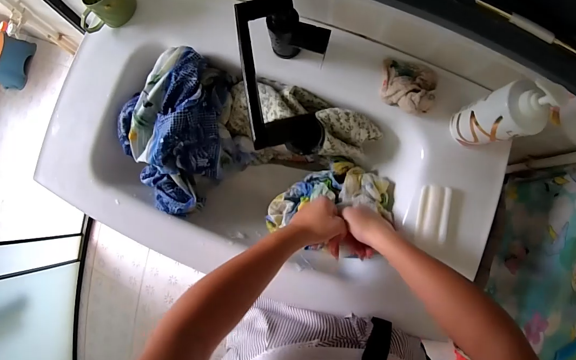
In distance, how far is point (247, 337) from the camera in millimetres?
478

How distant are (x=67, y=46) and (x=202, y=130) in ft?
4.190

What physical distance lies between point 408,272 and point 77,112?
64.8 cm

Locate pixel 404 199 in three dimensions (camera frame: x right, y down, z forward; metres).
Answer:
(0.200, 0.035, 0.551)

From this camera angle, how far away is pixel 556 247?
0.551 metres

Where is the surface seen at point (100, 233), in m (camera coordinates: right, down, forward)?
(-0.940, 0.276, 1.449)

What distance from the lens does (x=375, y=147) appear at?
605 millimetres

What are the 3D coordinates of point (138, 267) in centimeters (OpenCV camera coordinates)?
(-71.8, 41.4, 142.7)

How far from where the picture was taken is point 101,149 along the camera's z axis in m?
0.566

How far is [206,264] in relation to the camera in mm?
541

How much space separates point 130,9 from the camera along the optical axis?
0.553 m

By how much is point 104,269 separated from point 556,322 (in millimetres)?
1764

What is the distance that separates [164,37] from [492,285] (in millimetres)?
1015

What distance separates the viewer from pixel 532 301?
563 millimetres

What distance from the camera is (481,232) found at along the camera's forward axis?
19.57 inches

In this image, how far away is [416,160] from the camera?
544 millimetres
